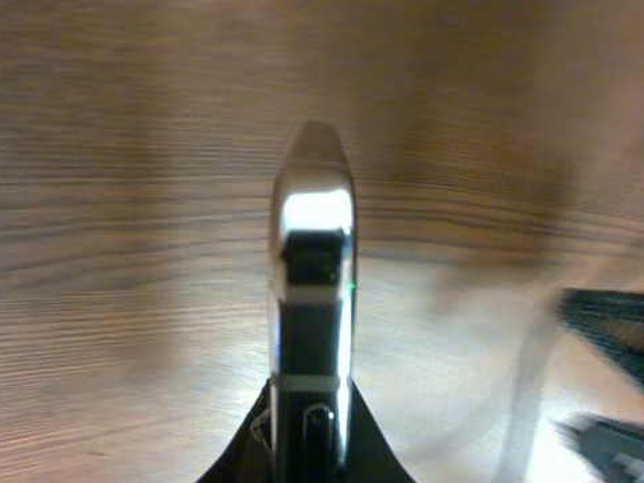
Q: Give the depth of point (176, 447) relative to the camera.
A: Approx. 0.180 metres.
Q: Which is the more distant of point (518, 22) and point (425, 367)?
A: Point (425, 367).
Q: Which is further into the scene, point (338, 323) or point (210, 24)?
A: Point (210, 24).
Q: From the camera, how far is point (447, 214)?
A: Approx. 0.206 metres.
Q: Estimate, in the real 3D scene, the distance from point (561, 55) to point (425, 367).
A: Approx. 0.171 metres.
Q: i need the depth for point (561, 55)
A: Approx. 0.203 metres.
